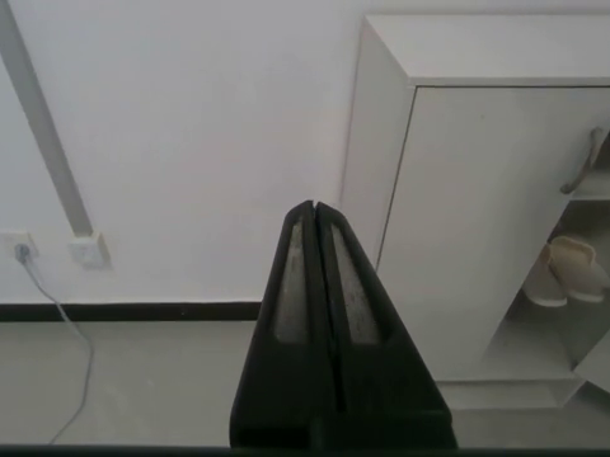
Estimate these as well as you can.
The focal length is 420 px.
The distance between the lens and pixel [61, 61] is 63.6 cm.
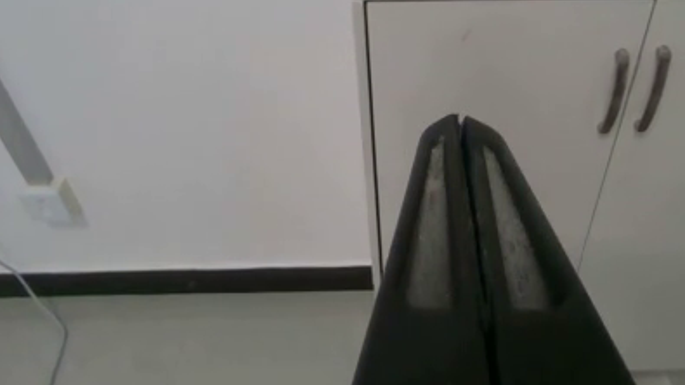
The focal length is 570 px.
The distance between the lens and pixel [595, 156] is 53.3 cm.
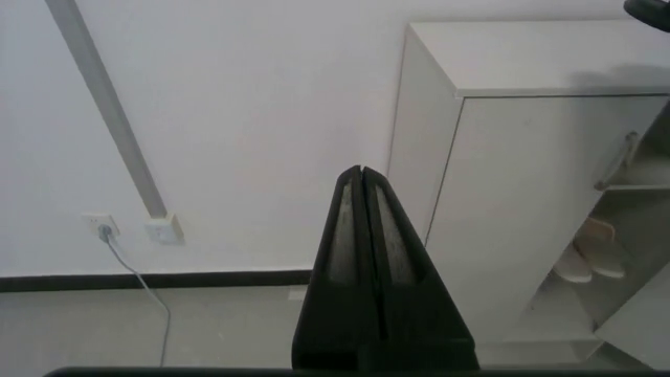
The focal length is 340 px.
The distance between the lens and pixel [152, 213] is 79.5 cm.
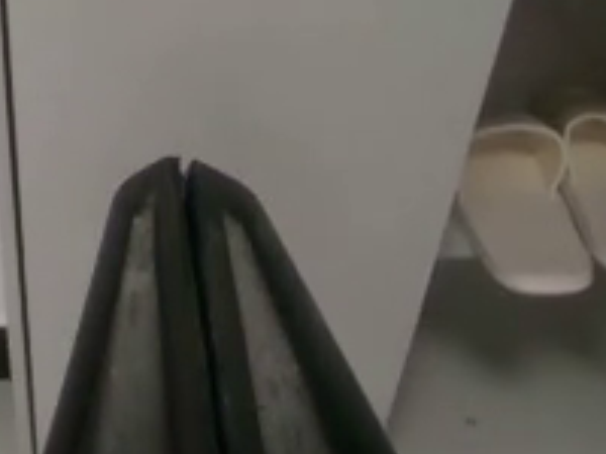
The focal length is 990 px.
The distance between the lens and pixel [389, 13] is 47.2 cm.
